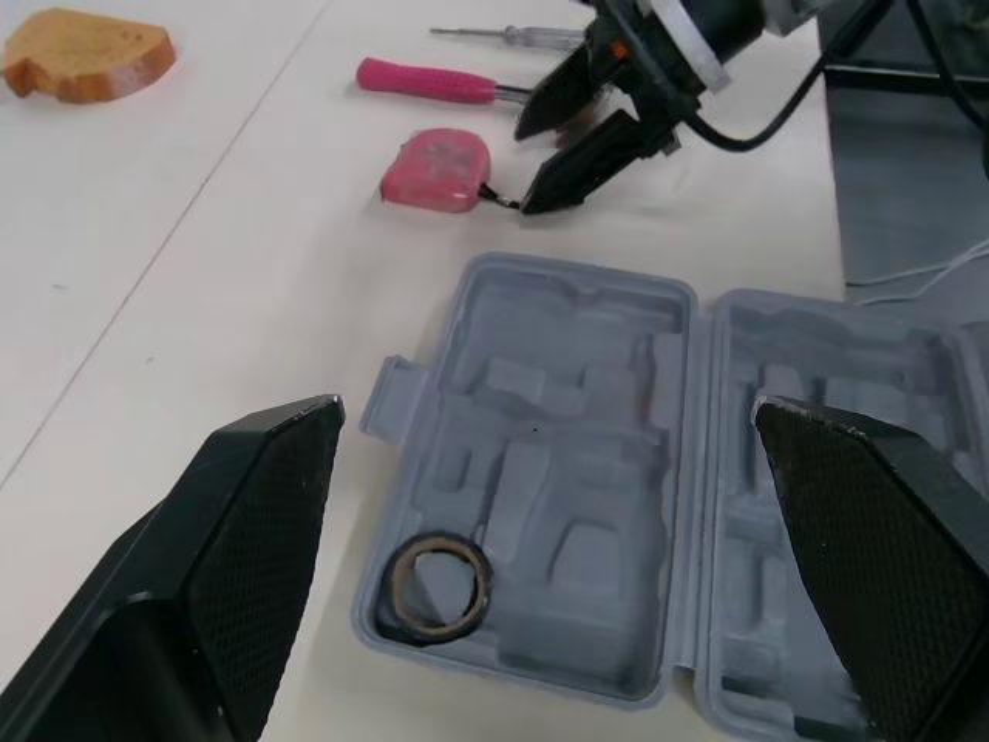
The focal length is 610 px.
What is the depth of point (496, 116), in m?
0.416
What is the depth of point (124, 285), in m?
0.351
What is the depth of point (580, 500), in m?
0.259
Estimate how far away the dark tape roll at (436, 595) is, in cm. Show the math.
True size ~ 4.2 cm
Edges: (436, 532), (436, 643)
Size in the image = 643 - 532 = 111 px
Depth = focal length * true size / size in the image = 610 * 4.2 / 111 = 23.1 cm
